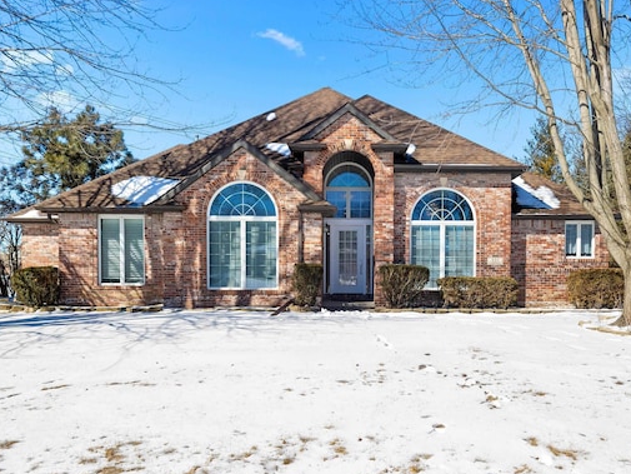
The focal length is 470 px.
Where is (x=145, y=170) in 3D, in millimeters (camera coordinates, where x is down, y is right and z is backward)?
(-2163, -5508, -15818)

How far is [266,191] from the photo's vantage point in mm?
12858

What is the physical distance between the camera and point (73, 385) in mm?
5232

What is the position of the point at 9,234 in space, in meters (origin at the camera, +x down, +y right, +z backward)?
(-0.11, -12.46, -20.25)

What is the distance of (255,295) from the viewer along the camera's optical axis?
42.0 feet

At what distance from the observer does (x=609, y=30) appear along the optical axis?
8.87 m

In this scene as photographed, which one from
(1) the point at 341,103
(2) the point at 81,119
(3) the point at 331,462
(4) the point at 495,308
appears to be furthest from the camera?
(1) the point at 341,103

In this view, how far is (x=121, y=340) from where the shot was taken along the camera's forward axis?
7.79m

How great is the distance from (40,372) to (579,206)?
46.3 ft

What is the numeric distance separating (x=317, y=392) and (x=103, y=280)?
11.0 meters

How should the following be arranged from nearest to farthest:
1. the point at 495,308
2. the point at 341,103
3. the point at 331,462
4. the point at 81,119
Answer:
the point at 331,462, the point at 81,119, the point at 495,308, the point at 341,103

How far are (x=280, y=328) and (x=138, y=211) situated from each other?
6767 mm

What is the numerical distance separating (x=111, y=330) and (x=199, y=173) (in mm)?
5279

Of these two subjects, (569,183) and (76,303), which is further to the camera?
(76,303)

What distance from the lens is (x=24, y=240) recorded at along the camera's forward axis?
15703mm

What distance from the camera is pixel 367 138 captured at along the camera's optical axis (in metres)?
13.3

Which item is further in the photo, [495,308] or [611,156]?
[495,308]

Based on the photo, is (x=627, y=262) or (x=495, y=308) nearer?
(x=627, y=262)

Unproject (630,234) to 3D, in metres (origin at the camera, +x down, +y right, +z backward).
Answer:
(-0.05, 6.03, -8.73)

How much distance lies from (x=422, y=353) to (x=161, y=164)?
12.3 meters

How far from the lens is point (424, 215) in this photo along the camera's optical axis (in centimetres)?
1360

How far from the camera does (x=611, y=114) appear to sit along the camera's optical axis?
871cm

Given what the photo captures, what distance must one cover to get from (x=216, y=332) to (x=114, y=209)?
6.75m
